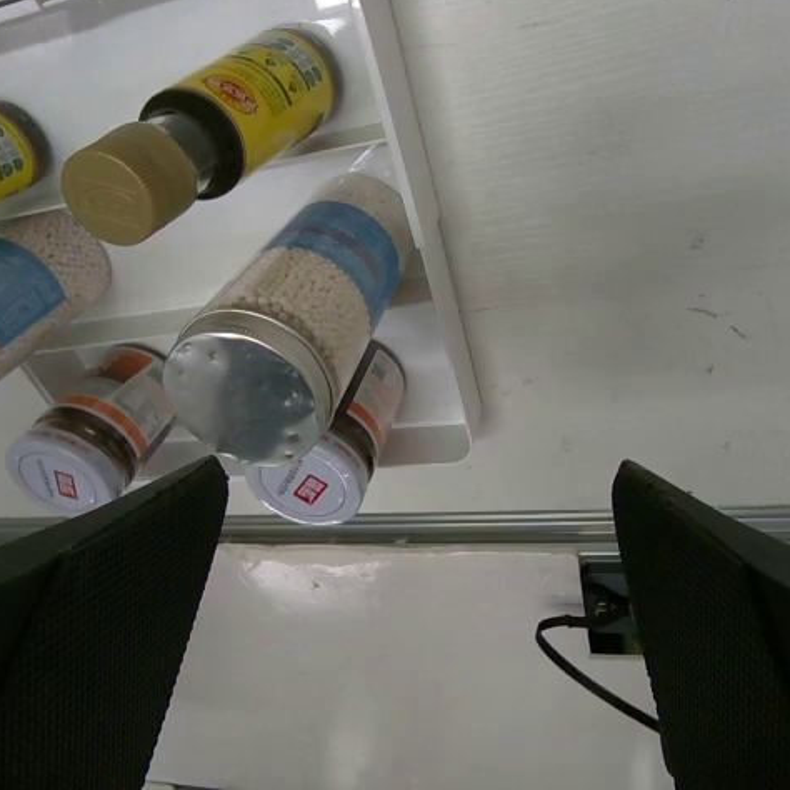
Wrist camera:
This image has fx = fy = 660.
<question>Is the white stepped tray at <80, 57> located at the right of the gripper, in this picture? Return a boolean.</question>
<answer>False</answer>
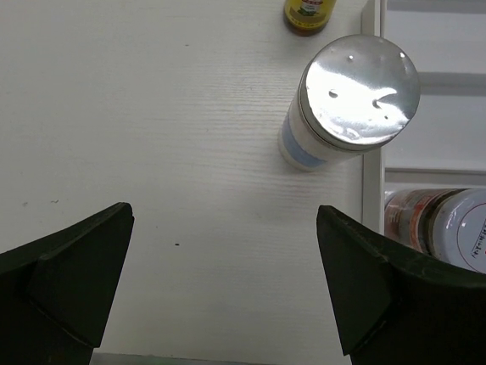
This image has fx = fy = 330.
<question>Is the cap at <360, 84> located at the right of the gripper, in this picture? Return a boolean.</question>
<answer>True</answer>
